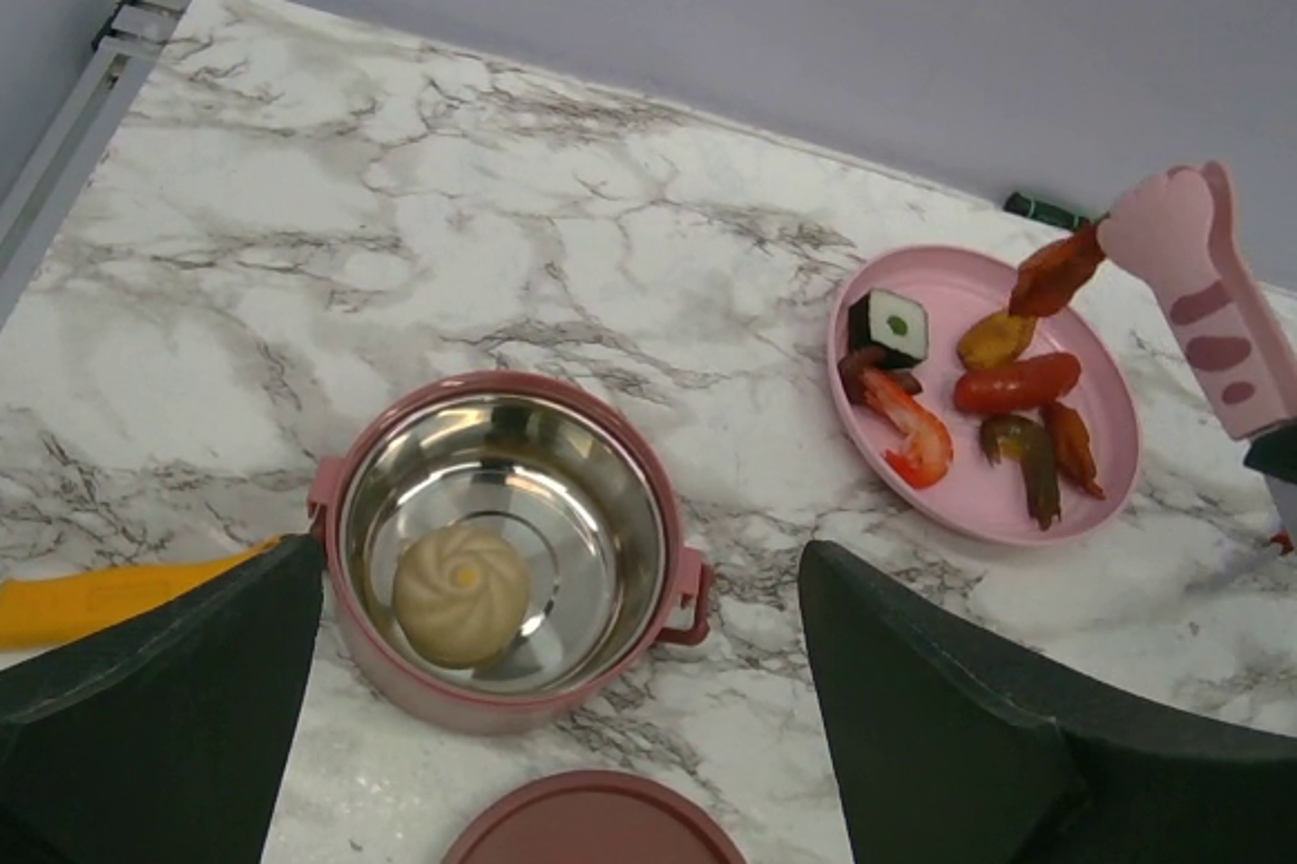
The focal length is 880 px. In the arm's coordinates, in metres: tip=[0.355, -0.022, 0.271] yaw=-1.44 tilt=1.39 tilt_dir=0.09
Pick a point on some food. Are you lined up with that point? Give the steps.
Food: at (460, 583)
Going straight down, the gripper lands at: (443, 787)
Gap right in the image ≈ -0.003 m
Gap up in the image ≈ 0.073 m
Image right, in the arm's axes = (cos(yaw), sin(yaw)) = (cos(-1.44), sin(-1.44)) = (0.130, -0.991)
Image up, in the arm's axes = (-sin(yaw), cos(yaw)) = (0.991, 0.130)
Move = gap right × image right + gap up × image up = -0.003 × (0.130, -0.991) + 0.073 × (0.991, 0.130) = (0.072, 0.012) m
Target = tip + move = (0.355, -0.022) + (0.072, 0.012) = (0.427, -0.010) m
Distance to move = √(0.072² + 0.012²) = 0.073 m
Lined up (within 0.02 m)? 0.073 ≥ 0.02, so no
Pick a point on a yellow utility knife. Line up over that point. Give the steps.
Yellow utility knife: at (63, 608)
Going straight down, the gripper lands at: (443, 787)
Gap right in the image ≈ -0.158 m
Gap up in the image ≈ 0.059 m
Image right, in the arm's axes = (cos(yaw), sin(yaw)) = (cos(-1.44), sin(-1.44)) = (0.130, -0.991)
Image up, in the arm's axes = (-sin(yaw), cos(yaw)) = (0.991, 0.130)
Move = gap right × image right + gap up × image up = -0.158 × (0.130, -0.991) + 0.059 × (0.991, 0.130) = (0.038, 0.164) m
Target = tip + move = (0.355, -0.022) + (0.038, 0.164) = (0.393, 0.142) m
Distance to move = √(0.038² + 0.164²) = 0.168 m
Lined up to begin with (within 0.02 m)? 0.168 ≥ 0.02, so no
